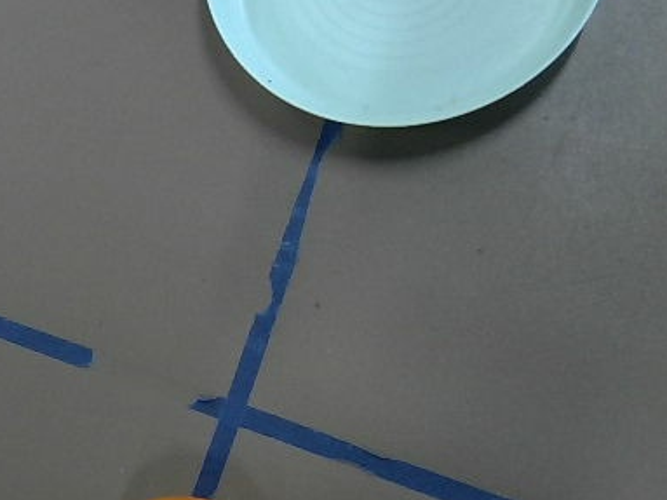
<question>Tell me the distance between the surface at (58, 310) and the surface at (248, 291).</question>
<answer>around 4 inches</answer>
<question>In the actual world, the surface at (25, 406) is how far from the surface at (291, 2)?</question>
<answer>around 9 inches</answer>
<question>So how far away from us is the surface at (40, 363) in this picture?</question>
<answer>around 14 inches</answer>
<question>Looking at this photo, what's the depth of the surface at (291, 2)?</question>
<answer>around 15 inches</answer>
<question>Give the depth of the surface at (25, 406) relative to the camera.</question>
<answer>around 14 inches</answer>
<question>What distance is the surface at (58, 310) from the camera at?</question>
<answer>around 15 inches</answer>
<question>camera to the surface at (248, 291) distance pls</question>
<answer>around 14 inches</answer>
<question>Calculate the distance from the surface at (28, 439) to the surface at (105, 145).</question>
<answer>around 6 inches</answer>
